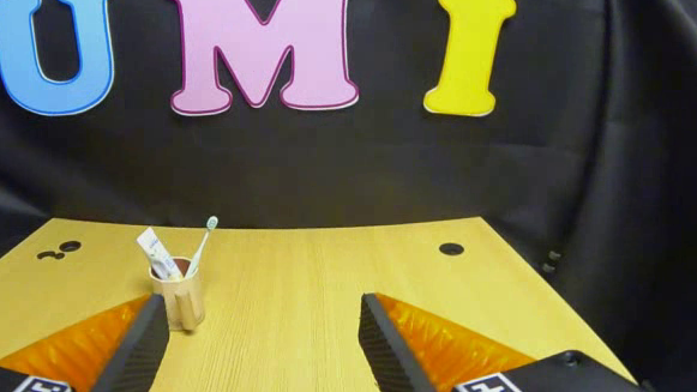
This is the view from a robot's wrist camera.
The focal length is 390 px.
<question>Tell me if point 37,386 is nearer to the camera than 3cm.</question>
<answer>No.</answer>
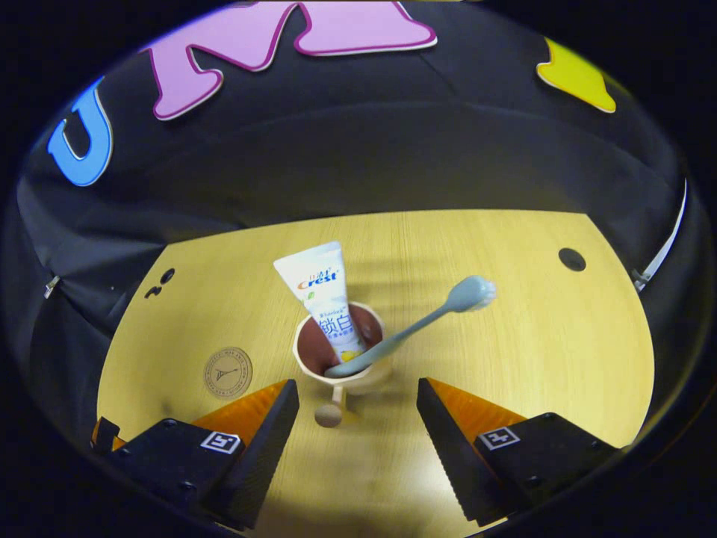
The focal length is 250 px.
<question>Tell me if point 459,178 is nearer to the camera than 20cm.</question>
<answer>No.</answer>
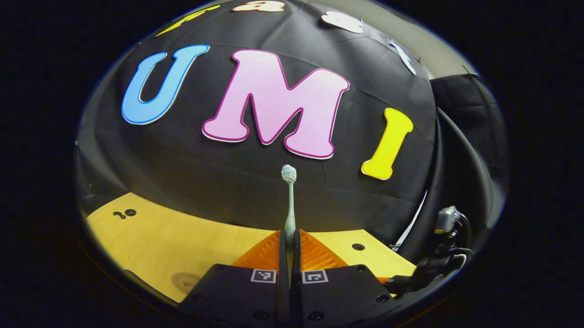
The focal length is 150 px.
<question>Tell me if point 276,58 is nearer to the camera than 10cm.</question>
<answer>No.</answer>
